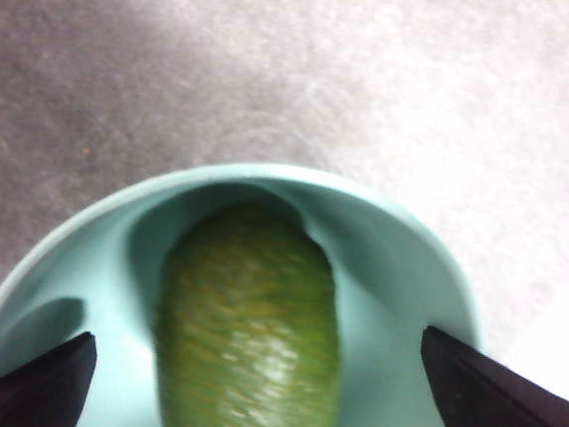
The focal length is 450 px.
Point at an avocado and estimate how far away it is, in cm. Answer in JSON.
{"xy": [248, 331], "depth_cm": 11.1}
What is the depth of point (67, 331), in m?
0.13
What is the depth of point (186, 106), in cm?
14.3
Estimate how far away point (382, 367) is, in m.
0.14
